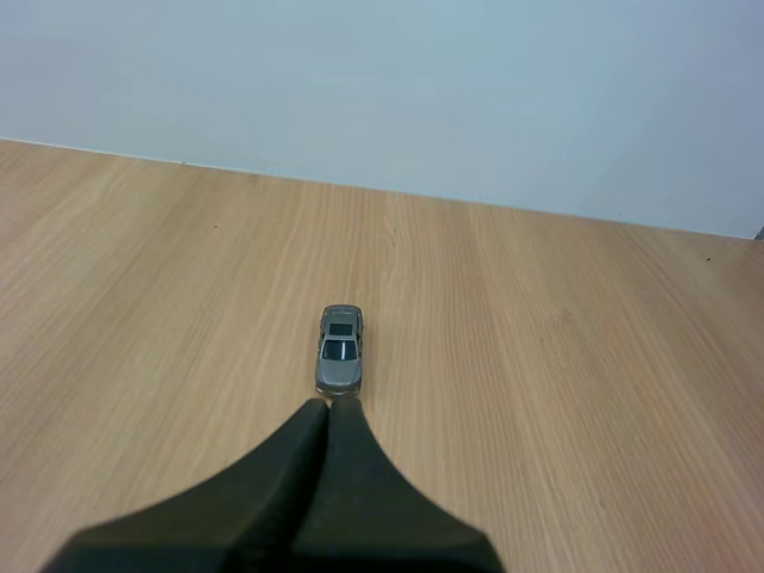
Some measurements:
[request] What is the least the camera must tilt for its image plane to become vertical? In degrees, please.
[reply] 39
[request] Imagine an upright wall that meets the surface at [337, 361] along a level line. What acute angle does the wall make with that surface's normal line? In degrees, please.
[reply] 17
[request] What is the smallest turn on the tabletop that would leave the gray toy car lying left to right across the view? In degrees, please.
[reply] 87
